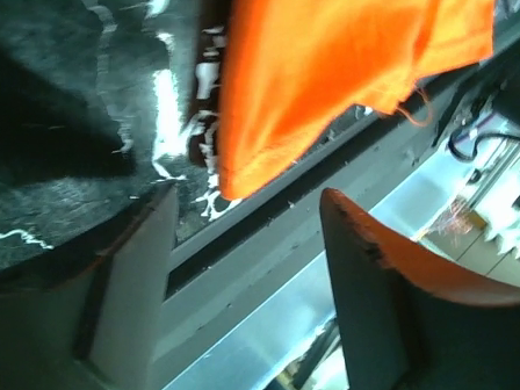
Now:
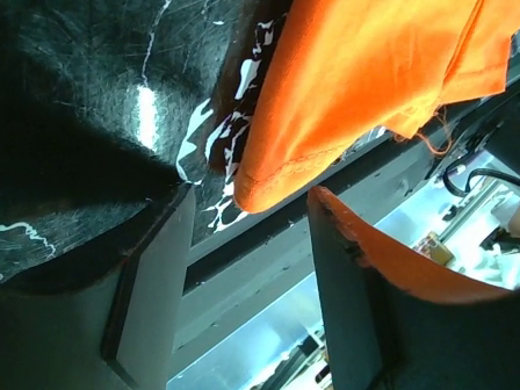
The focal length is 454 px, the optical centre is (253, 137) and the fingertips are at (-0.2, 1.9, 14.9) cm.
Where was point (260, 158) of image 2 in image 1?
[232, 151]
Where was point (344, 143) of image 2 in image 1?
[315, 126]
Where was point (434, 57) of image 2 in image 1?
[399, 34]
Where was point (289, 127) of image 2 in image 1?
[256, 119]
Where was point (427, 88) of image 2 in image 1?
[394, 65]
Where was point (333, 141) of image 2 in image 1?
[304, 125]
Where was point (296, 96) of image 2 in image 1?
[254, 92]
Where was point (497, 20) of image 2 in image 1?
out of view
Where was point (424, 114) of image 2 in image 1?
[400, 88]
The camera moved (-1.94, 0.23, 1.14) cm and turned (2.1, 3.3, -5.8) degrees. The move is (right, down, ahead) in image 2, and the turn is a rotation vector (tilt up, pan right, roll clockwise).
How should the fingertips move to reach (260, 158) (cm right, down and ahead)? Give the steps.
Match in image 1: (232, 151)
Lens distortion: small
Corrected for the turn = (232, 151) rotated by (-2.1, -3.3, 5.8) degrees = (204, 164)
Disparity in x = 204 - 260 = -56 px
Pixels from centre = 204 - 253 = -49 px
Depth = (focal length * move right - pixels from centre * move ahead) / disparity = (454 * (-1.94) - (-49) * 1.14) / (-56) = (-880.76 - (-55.86)) / (-56) = -824.9 / (-56) = 14.7 cm
Right of the camera = (x - centre x) * depth / focal length = (260 - 253) * 14.7 / 454 = 0.2 cm
Down from the camera = (y - centre y) * depth / focal length = (158 - 137) * 14.7 / 454 = 0.7 cm
Offset = (right, down, depth) - fingertips = (0.2, 0.7, 14.7) - (-0.2, 1.9, 14.9) = (0.4, -1.2, -0.2) cm
Between the fingers? maybe
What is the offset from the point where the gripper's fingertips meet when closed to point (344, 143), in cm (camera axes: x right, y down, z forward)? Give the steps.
Match in image 1: (315, 126)
Lens distortion: small
Corrected for the turn = (315, 126) rotated by (-2.1, -3.3, 5.8) degrees = (289, 148)
Disparity in x = 289 - 344 = -55 px
Pixels from centre = 289 - 253 = 36 px
Depth = (focal length * move right - pixels from centre * move ahead) / disparity = (454 * (-1.94) - 36 * 1.14) / (-55) = (-880.76 - 41.04) / (-55) = -921.8 / (-55) = 16.8 cm
Right of the camera = (x - centre x) * depth / focal length = (344 - 253) * 16.8 / 454 = 3.4 cm
Down from the camera = (y - centre y) * depth / focal length = (143 - 137) * 16.8 / 454 = 0.2 cm
Offset = (right, down, depth) - fingertips = (3.4, 0.2, 16.8) - (-0.2, 1.9, 14.9) = (3.6, -1.7, 1.9) cm
Between the fingers? no
